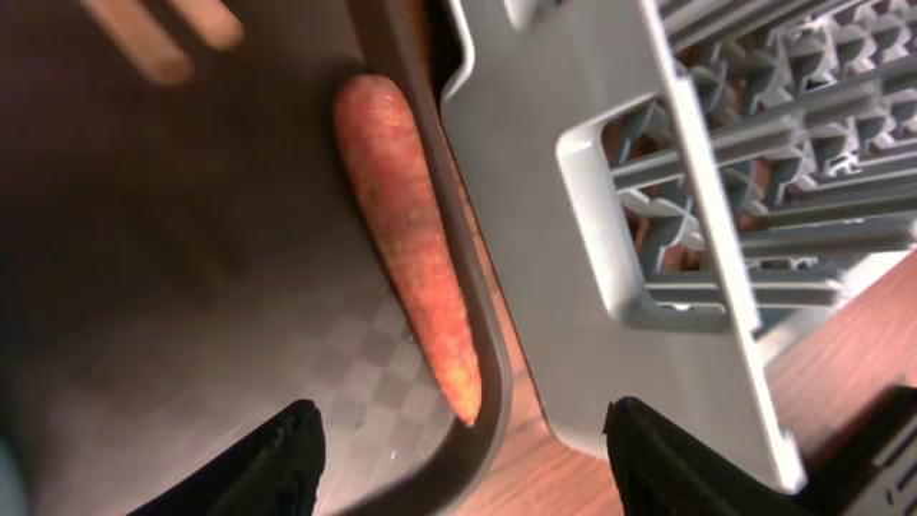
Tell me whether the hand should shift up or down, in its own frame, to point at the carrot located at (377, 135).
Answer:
up
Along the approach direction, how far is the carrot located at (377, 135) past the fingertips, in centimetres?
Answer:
8.3 cm
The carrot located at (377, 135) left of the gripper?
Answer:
yes
